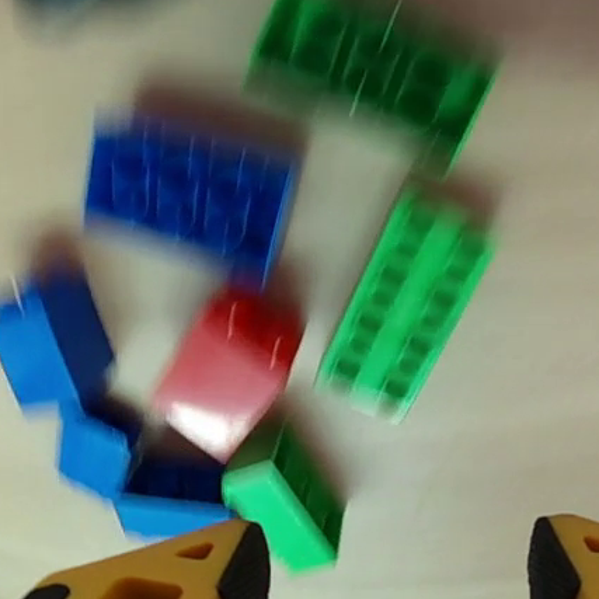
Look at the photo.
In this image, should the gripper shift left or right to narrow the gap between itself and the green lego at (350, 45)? left
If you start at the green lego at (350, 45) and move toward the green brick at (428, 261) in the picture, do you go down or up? down
